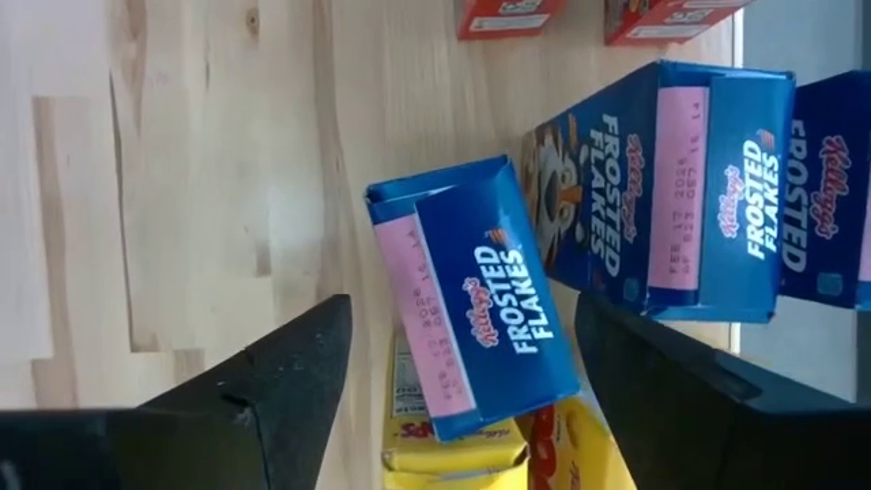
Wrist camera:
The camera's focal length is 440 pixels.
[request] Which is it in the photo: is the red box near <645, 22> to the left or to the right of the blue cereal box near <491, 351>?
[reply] right
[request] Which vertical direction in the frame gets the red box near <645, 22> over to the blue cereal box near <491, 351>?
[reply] down
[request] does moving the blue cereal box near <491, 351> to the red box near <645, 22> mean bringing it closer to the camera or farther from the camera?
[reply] farther
